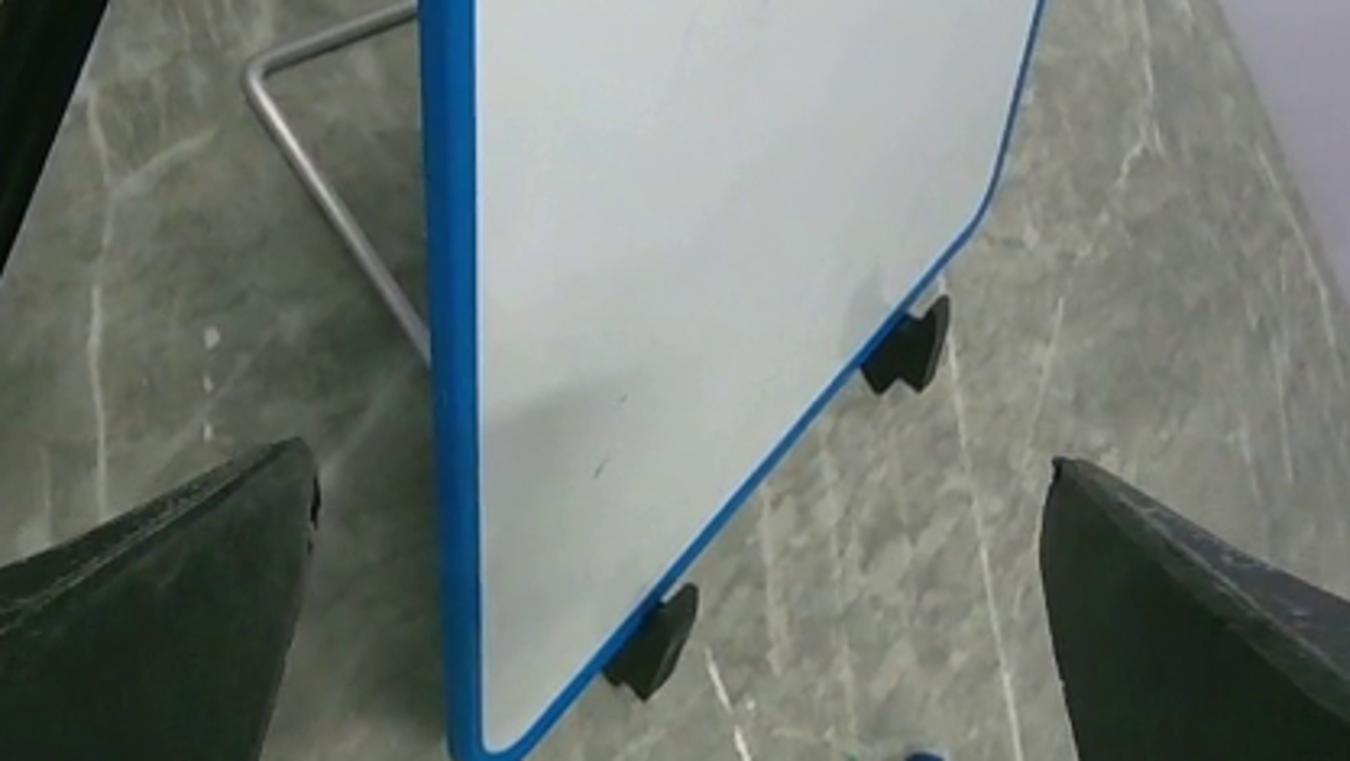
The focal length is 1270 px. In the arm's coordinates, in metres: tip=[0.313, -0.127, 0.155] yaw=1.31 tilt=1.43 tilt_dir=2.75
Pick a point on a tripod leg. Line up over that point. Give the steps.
Tripod leg: pixel (50, 34)
Spot straight below the gripper: (206, 686)
Gap right in the picture ≈ -0.070 m
Gap up in the picture ≈ 0.067 m
Picture right, in the arm's axes = (cos(yaw), sin(yaw)) = (cos(1.31), sin(1.31)) = (0.258, 0.966)
Picture up, in the arm's axes = (-sin(yaw), cos(yaw)) = (-0.966, 0.258)
Move = gap right × picture right + gap up × picture up = -0.070 × (0.258, 0.966) + 0.067 × (-0.966, 0.258) = (-0.083, -0.050) m
New position = tip + move = (0.313, -0.127) + (-0.083, -0.050) = (0.230, -0.177) m
Length of the move = √((-0.083)² + (-0.050)²) = 0.097 m
Lined up before the move (within 0.02 m)? 0.097 ≥ 0.02, so no
